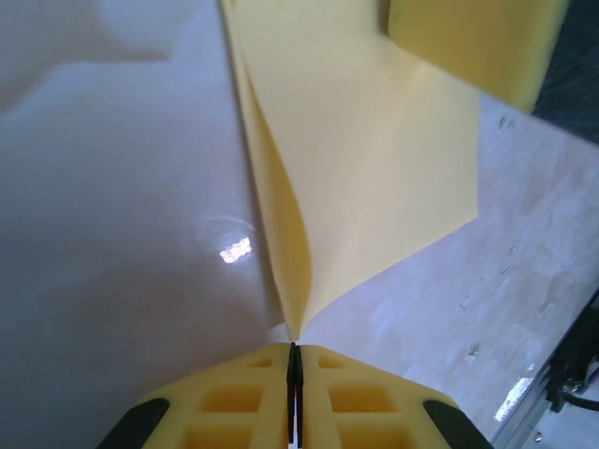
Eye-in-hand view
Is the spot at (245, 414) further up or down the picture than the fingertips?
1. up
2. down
2.
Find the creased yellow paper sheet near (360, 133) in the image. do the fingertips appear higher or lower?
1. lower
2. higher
1.
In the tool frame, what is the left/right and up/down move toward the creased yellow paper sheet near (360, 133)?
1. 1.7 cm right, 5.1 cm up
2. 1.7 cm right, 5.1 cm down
1.
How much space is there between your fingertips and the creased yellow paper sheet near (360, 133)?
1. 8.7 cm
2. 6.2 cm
2.
